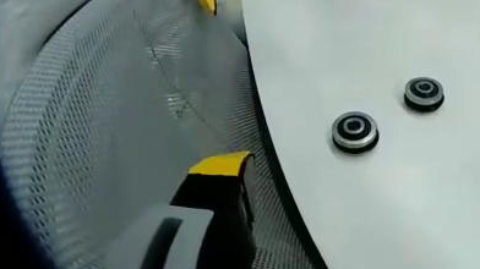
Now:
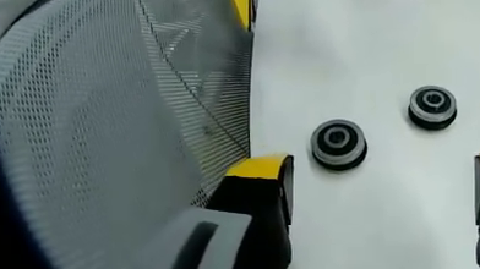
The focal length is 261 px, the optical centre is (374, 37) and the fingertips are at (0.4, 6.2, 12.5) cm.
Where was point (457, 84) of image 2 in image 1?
[440, 75]
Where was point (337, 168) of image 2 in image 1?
[355, 151]
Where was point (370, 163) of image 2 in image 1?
[381, 145]
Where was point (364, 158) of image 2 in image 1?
[377, 141]
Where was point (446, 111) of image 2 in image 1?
[435, 96]
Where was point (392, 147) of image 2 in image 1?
[395, 129]
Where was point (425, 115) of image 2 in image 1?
[419, 100]
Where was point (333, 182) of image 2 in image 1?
[352, 164]
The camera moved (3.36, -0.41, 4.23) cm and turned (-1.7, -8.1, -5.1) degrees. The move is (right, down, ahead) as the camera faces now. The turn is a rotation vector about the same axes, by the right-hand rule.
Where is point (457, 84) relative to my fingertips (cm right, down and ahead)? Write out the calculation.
Match in image 1: (440, 75)
Lens distortion: too large to triangulate
Depth ~ 26.3 cm
Right of the camera ~ 8.7 cm
Down from the camera ~ 5.0 cm
From the fingertips = (right, down, depth) - fingertips = (8.7, 5.0, 26.3) - (0.4, 6.2, 12.5) = (8.3, -1.2, 13.8) cm
Would the fingertips close on that exact spot? no
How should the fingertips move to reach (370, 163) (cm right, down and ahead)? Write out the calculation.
Match in image 1: (381, 145)
Lens distortion: significant, but it mostly cancels in the depth
Without the rotation = (381, 145) rotated by (1.7, 8.1, 5.1) degrees = (409, 139)
Parallax in x = 409 - 370 = 39 px
Pixels from centre = 409 - 374 = 35 px
Depth = (focal length * move right - pixels from centre * move ahead) / parallax = (261 * 3.36 - 35 * 4.23) / 39 = (876.96 - 148.05) / 39 = 728.91 / 39 = 18.7 cm
Right of the camera ~ -0.3 cm
Down from the camera ~ 9.9 cm
From the fingertips = (right, down, depth) - fingertips = (-0.3, 9.9, 18.7) - (0.4, 6.2, 12.5) = (-0.7, 3.7, 6.2) cm
Would the fingertips close on that exact spot? no
